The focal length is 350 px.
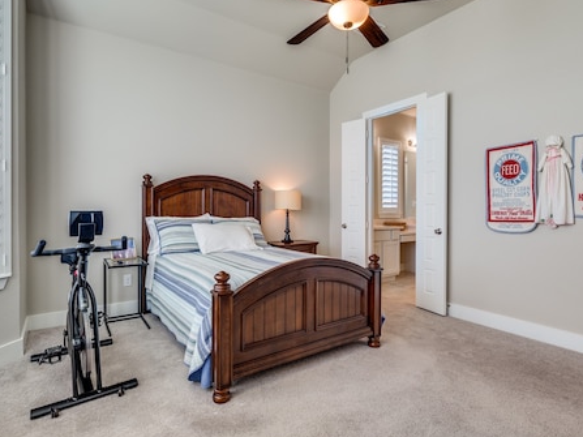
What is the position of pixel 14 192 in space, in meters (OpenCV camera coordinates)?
(-2.11, -0.20, 2.62)

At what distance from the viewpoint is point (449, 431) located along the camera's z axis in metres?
1.85

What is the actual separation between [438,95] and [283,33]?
197cm

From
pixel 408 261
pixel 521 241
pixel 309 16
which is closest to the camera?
pixel 521 241

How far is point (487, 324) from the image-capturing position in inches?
138

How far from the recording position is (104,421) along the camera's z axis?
1.90 m

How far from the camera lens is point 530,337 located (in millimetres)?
3190

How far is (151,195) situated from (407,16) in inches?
137

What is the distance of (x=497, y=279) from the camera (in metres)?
3.44

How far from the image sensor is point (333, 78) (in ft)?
17.2

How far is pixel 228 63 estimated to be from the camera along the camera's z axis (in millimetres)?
4456

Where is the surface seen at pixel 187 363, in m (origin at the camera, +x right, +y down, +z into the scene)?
(-0.69, 0.95, 2.32)

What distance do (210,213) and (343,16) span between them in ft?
8.87

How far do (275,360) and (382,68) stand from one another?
3.88 m

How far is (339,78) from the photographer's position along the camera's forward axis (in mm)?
5268

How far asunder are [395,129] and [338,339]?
15.0 feet

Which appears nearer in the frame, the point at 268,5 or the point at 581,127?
the point at 581,127

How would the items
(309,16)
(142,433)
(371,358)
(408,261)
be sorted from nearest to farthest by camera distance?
1. (142,433)
2. (371,358)
3. (309,16)
4. (408,261)

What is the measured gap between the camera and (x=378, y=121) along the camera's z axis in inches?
235

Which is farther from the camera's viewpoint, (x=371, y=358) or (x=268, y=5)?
(x=268, y=5)

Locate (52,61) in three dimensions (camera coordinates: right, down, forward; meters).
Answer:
(-2.39, -1.57, 3.40)

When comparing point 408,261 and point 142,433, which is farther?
point 408,261

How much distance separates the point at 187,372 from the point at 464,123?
3.52 m
